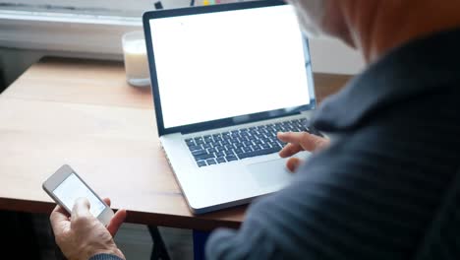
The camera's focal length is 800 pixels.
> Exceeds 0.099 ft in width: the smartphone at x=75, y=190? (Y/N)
Y
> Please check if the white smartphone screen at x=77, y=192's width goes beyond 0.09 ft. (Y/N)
Y
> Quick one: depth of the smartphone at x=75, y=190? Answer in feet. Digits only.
4.2
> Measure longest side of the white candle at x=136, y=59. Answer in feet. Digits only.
0.4
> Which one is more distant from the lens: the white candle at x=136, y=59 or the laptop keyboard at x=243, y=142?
white candle
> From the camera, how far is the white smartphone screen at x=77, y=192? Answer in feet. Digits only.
4.2
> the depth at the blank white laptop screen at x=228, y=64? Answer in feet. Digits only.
4.8
